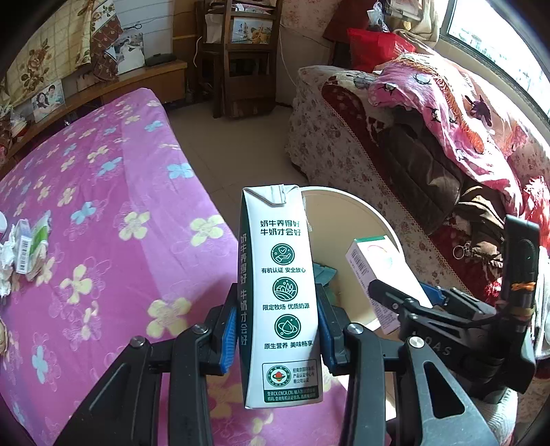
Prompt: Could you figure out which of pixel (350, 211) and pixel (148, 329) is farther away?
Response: pixel (350, 211)

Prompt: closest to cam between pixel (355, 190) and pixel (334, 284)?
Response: pixel (334, 284)

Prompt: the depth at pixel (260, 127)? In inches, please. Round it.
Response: approx. 46 in

